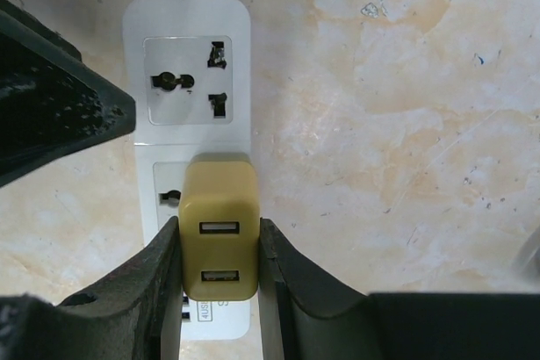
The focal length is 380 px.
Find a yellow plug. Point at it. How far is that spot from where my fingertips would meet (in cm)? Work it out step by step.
Where the fingertips would meet: at (225, 223), depth: about 14.9 cm
Yellow plug: at (218, 208), depth: about 11.8 cm
Ahead = object depth - fingertip depth = 11.8 - 14.9 = -3.1 cm
Right of the fingertips: about -0.1 cm
Down from the fingertips: about -0.9 cm
Straight-line distance = sqrt(ahead^2 + right^2 + down^2) = sqrt((-3.1)^2 + (-0.1)^2 + (-0.9)^2) = 3.2 cm
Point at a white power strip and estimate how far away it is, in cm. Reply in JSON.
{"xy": [187, 32], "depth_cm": 14.3}
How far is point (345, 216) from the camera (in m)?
0.20
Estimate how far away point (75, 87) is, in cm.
10.5
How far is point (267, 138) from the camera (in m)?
0.19
